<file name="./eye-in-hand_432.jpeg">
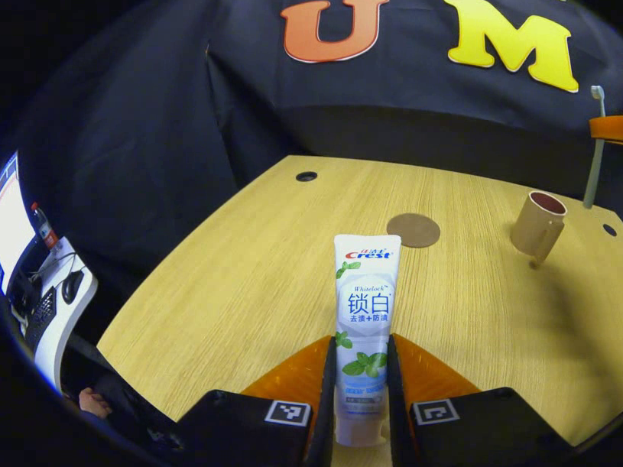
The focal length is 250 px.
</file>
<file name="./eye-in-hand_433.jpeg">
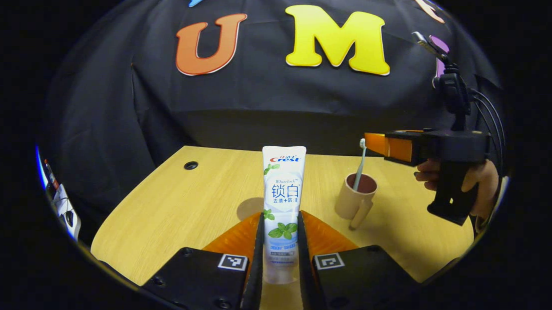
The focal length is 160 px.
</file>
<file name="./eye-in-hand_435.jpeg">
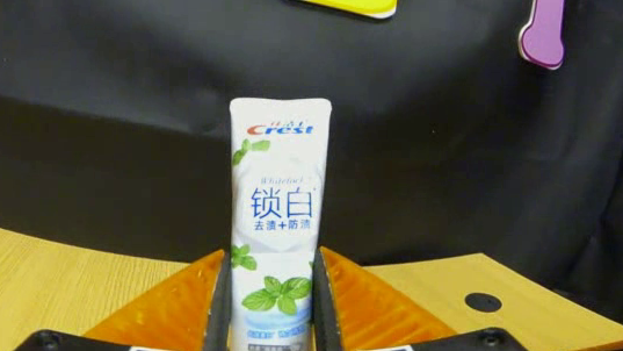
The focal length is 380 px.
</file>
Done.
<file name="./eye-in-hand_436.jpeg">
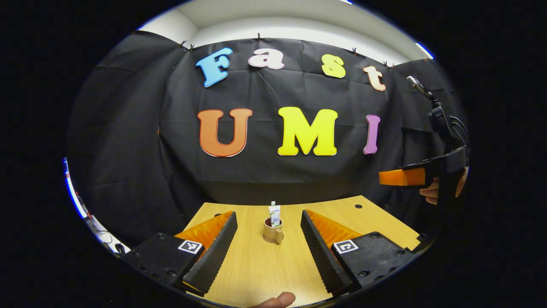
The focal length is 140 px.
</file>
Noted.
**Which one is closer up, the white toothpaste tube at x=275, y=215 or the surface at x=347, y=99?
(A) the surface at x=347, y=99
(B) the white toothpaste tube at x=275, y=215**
(B) the white toothpaste tube at x=275, y=215

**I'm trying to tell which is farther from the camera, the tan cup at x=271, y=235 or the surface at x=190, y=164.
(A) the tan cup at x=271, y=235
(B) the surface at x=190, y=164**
(B) the surface at x=190, y=164

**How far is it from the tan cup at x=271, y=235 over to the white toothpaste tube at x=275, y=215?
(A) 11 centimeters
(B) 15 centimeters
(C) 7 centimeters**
(A) 11 centimeters

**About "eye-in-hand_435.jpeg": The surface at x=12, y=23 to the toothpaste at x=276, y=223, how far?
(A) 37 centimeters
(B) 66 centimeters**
(A) 37 centimeters

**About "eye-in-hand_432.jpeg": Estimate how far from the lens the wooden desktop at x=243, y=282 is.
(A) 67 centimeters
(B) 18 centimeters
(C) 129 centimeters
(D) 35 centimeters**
(D) 35 centimeters

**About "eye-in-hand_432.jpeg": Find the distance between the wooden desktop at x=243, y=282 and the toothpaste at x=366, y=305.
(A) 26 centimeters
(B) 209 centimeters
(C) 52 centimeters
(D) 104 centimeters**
(A) 26 centimeters

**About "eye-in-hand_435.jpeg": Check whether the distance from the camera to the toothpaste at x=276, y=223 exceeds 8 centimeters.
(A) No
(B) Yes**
(B) Yes

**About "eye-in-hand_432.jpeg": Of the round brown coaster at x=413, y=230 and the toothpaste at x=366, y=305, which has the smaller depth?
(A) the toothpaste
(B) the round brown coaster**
(A) the toothpaste

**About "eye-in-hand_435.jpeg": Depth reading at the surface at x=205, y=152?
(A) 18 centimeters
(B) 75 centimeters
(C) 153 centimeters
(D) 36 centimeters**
(D) 36 centimeters

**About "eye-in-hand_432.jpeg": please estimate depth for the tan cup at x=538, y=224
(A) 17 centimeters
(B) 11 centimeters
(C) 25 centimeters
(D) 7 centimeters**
(C) 25 centimeters

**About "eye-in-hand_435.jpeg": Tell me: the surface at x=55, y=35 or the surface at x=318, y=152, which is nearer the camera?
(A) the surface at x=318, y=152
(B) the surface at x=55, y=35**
(A) the surface at x=318, y=152

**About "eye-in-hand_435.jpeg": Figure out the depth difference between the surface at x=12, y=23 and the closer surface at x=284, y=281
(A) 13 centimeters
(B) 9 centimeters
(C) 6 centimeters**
(A) 13 centimeters

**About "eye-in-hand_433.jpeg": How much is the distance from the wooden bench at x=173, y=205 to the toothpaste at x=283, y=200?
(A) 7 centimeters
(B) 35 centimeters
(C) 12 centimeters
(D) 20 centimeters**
(B) 35 centimeters

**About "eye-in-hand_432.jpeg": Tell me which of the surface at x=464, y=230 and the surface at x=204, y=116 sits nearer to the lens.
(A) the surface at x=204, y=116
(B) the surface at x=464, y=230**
(B) the surface at x=464, y=230

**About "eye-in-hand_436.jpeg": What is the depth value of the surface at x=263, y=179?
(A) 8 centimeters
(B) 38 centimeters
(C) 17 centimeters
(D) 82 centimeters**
(D) 82 centimeters

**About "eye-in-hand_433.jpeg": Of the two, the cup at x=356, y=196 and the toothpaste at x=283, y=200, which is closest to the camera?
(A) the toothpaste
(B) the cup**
(A) the toothpaste

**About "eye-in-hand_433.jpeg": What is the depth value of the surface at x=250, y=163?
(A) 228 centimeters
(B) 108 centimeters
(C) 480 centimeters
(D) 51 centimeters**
(D) 51 centimeters

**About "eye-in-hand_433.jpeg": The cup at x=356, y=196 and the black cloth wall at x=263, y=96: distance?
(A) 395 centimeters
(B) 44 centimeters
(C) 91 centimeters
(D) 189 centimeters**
(B) 44 centimeters

